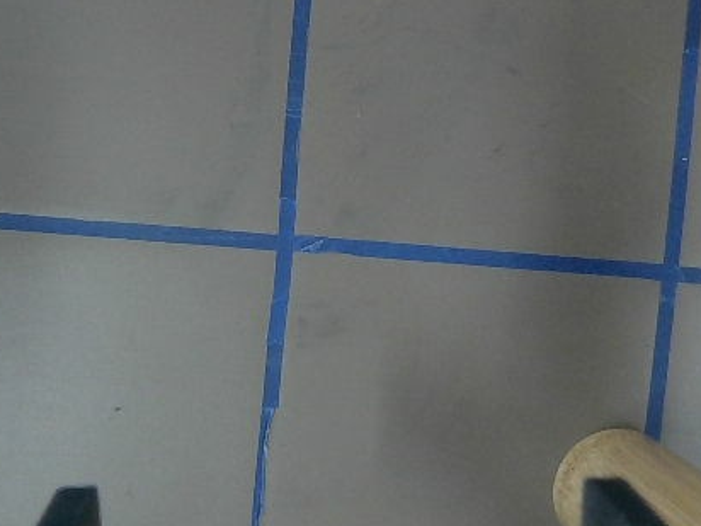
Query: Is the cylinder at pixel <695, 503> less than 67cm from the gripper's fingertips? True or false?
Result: True
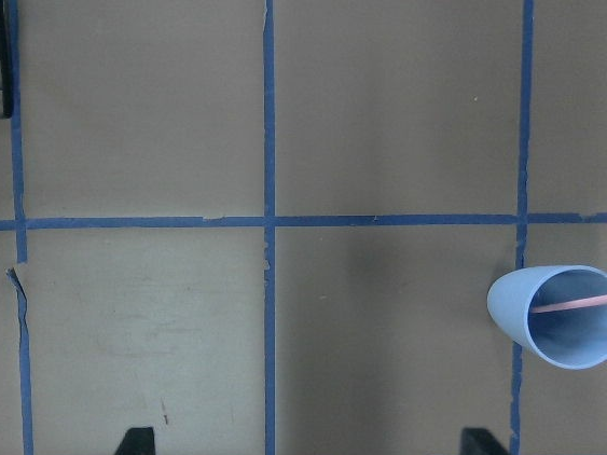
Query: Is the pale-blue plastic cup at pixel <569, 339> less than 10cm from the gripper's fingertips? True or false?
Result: False
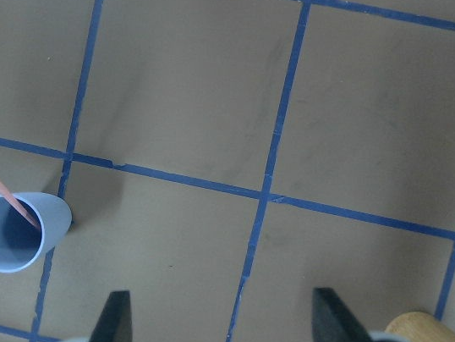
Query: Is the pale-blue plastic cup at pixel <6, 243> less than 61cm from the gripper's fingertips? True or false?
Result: True
